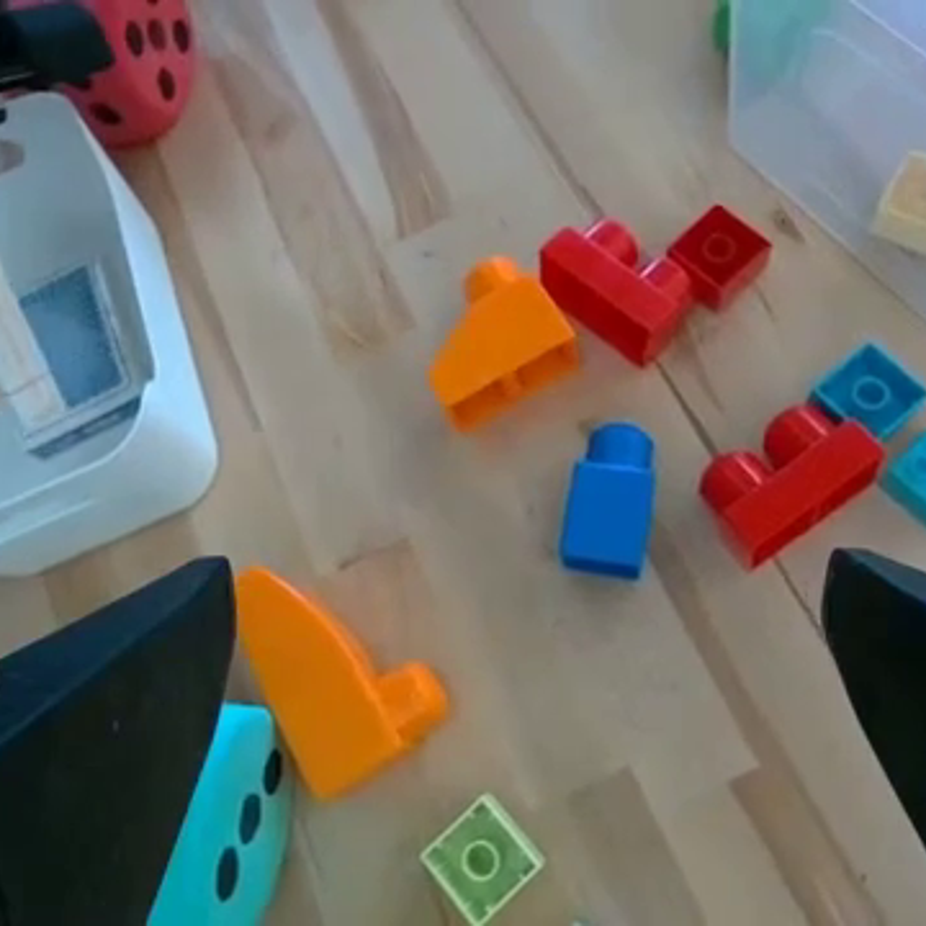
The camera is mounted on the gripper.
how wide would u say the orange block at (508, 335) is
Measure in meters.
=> 0.061 meters.
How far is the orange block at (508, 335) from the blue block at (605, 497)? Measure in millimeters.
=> 82 millimeters.
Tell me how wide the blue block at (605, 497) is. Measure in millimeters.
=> 32 millimeters.
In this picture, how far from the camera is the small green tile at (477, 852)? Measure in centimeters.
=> 30.5 centimeters.
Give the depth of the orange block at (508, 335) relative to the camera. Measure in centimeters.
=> 35.5 centimeters.
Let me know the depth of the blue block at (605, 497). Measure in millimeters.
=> 325 millimeters.
